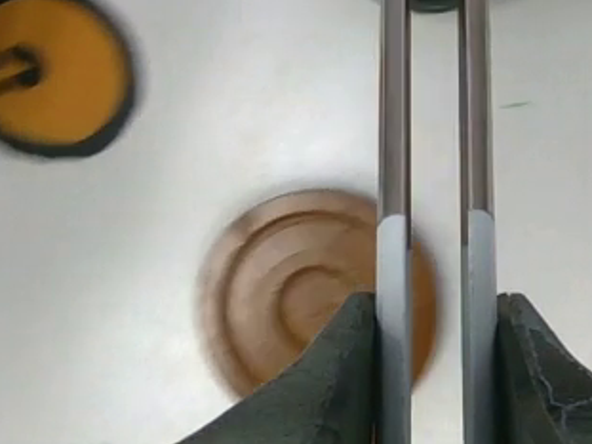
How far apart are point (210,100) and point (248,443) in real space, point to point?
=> About 12.4 in
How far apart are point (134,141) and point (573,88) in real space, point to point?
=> About 7.9 in
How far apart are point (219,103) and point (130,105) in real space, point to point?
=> About 1.6 in
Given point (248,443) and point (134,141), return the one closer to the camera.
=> Point (248,443)
